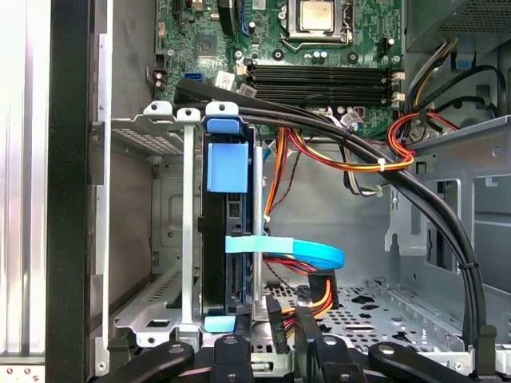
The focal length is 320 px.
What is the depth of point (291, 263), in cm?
20.5
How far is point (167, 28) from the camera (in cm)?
30.9
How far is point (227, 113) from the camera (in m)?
0.17
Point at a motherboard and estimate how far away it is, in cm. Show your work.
Location: (309, 53)
Opposite edges: (155, 68), (398, 68)
Apparent size = 398 - 155 = 243 px
Real size ≈ 24.1 cm
Distance from the camera = focal length * real size / apparent size = 320 * 24.1 / 243 = 31.7 cm
